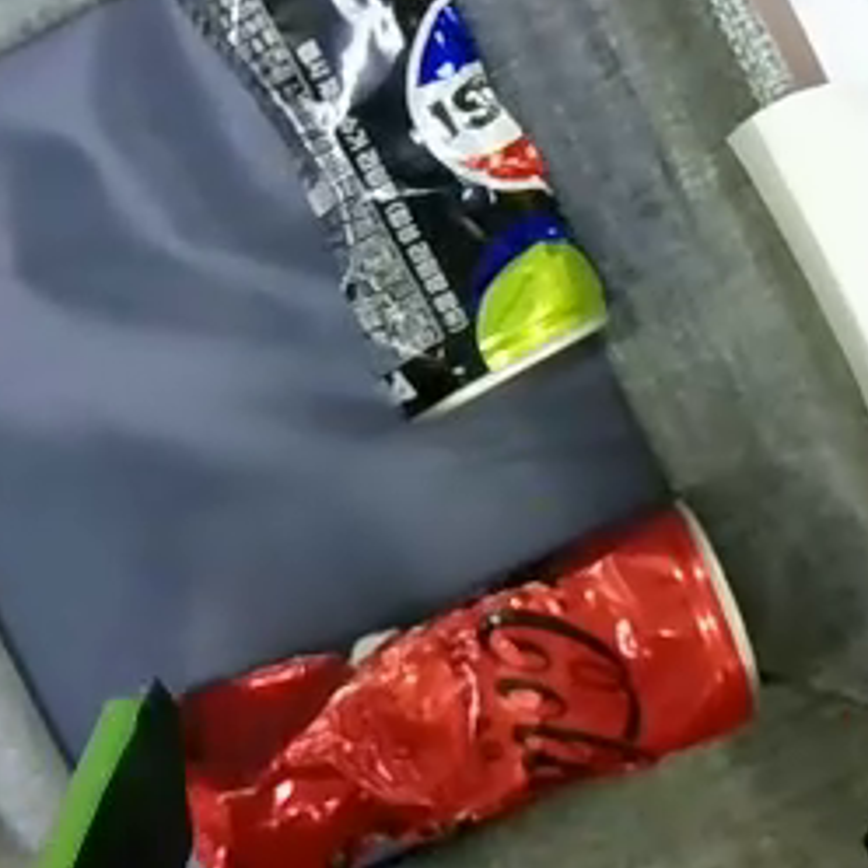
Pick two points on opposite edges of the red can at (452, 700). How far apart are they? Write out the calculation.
Actual size ≈ 4.3 cm
Opposite edges: (423, 625), (498, 818)
Size in pixels = √((498 − 423)² + (818 − 625)²) = 207 px
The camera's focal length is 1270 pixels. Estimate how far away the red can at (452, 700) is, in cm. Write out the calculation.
Depth = focal length × actual size / size in pixels = 1270 × 4.3 / 207 = 26.4 cm
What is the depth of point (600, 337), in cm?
28.5
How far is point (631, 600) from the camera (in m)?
0.248
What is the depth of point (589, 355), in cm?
28.6
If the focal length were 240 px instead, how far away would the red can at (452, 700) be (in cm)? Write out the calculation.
Depth = focal length × actual size / size in pixels = 240 × 4.3 / 207 = 5.0 cm
